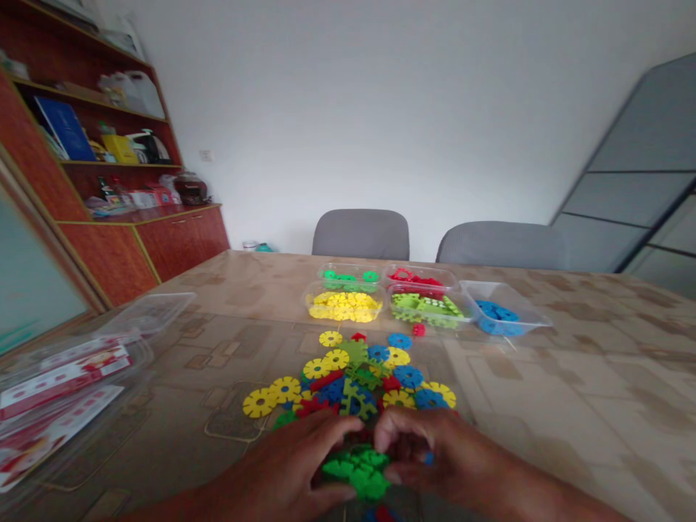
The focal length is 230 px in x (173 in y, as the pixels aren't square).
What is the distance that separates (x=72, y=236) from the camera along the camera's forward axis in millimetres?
1157

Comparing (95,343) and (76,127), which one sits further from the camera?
(76,127)

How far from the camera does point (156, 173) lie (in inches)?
58.08

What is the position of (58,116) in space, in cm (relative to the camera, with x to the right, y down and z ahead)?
(-124.7, -82.8, 90.2)

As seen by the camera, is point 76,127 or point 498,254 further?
point 76,127

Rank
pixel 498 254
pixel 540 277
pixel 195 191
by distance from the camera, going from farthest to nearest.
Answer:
1. pixel 195 191
2. pixel 498 254
3. pixel 540 277

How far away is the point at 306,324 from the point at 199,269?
1.404ft

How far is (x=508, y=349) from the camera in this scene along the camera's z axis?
0.403 meters

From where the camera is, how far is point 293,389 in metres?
0.306

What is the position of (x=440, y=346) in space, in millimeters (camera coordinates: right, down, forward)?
(156, 192, 401)

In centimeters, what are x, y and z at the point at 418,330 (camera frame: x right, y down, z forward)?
(12.5, 16.5, 42.2)

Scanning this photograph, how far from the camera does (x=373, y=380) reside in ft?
1.044

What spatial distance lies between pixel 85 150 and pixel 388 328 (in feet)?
5.381

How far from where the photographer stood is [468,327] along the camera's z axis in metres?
0.450

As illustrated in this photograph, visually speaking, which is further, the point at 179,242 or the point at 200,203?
the point at 200,203

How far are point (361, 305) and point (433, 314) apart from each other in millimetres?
138

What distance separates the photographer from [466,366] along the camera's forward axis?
36.5 cm

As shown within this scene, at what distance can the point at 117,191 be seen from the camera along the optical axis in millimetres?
1277

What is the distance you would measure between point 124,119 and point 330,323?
72.39 inches

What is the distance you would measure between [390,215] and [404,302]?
1.962 feet

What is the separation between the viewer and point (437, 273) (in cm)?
59.4

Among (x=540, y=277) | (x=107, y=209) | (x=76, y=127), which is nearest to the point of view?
(x=540, y=277)

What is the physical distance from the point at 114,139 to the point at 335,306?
5.703ft
